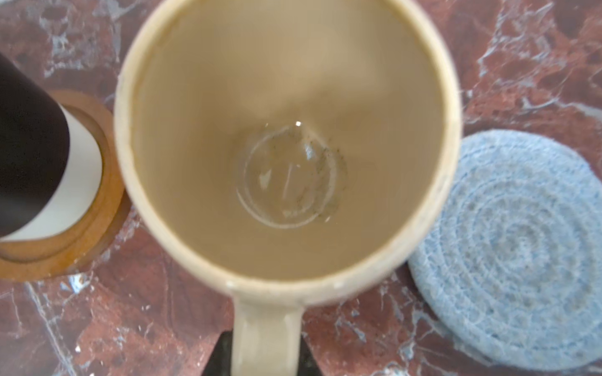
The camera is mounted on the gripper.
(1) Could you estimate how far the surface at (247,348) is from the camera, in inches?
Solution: 2.7 inches
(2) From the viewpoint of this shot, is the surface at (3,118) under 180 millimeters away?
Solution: yes
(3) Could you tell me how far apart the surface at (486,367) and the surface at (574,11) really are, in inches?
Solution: 7.9 inches
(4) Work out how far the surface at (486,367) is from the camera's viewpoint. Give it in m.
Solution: 0.152 meters
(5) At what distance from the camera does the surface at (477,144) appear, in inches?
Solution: 6.7 inches
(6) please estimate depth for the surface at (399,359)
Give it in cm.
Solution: 15.0 centimeters
